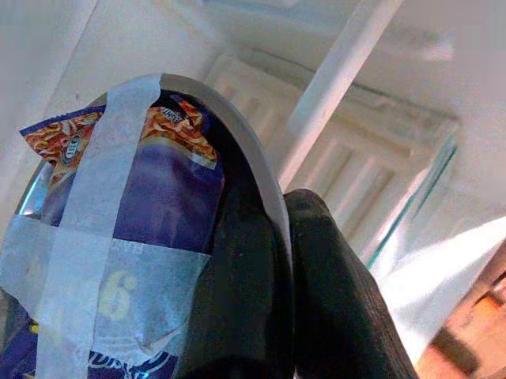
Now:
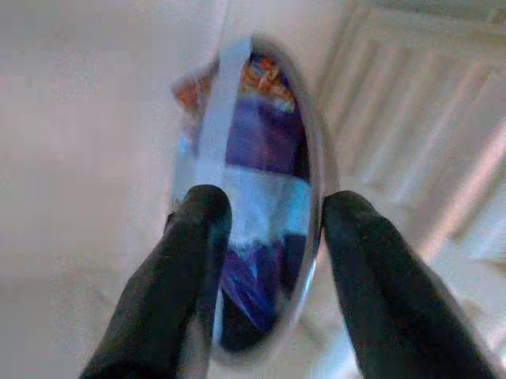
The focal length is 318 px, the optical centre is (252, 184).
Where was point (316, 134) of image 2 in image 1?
moved
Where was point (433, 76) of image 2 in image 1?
[276, 118]
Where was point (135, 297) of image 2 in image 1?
on the gripper
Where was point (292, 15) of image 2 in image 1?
[161, 45]
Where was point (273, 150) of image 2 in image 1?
moved
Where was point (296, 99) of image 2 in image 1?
moved
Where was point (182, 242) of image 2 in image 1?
on the gripper
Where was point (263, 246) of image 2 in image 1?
moved
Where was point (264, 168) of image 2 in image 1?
moved
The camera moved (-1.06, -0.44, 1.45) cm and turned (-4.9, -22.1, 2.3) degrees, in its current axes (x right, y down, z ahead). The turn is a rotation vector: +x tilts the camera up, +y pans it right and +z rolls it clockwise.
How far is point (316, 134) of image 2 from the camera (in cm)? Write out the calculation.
Match in image 1: it moved, so can't triangulate
Estimated depth ~ 11.0 cm
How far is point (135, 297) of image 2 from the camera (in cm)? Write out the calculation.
Match in image 1: it moves with the camera, so can't triangulate
Estimated depth ~ 6.1 cm
